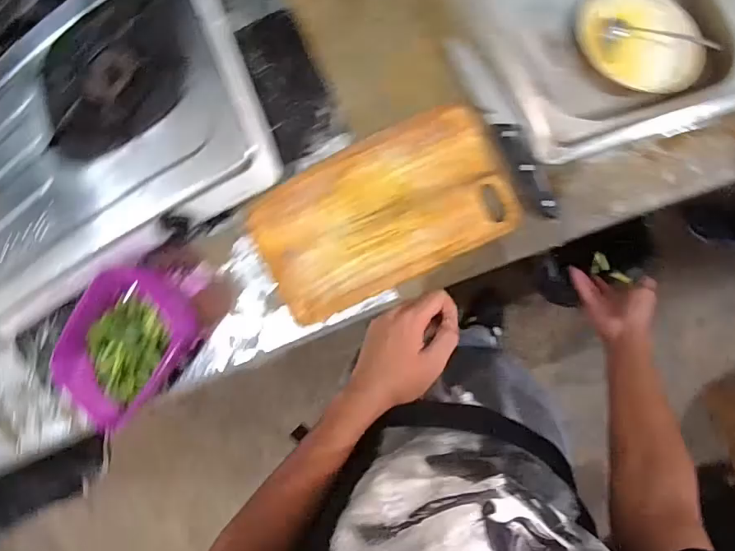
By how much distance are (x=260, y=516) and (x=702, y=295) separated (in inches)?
59.42

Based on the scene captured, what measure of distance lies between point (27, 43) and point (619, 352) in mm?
898

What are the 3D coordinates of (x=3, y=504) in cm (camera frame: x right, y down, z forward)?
(-181.8, 104.6, 182.4)

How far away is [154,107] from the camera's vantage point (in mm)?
543

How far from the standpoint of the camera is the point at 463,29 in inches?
23.61

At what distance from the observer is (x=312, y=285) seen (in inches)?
25.06

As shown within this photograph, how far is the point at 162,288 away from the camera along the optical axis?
26.49 inches

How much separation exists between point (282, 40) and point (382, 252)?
331 millimetres

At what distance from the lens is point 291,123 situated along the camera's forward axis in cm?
63.8

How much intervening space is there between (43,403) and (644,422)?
89.8 centimetres

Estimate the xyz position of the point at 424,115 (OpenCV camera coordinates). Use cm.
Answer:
(7.1, -20.3, 61.1)

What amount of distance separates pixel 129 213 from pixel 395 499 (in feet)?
1.456

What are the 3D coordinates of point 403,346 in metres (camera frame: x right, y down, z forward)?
(0.034, 0.067, 0.472)

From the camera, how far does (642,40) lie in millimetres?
654

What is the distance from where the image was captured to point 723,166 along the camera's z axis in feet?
1.815

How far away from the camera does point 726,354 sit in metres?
1.383

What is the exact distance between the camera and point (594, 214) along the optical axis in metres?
0.585

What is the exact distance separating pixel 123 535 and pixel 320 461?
6.387 feet
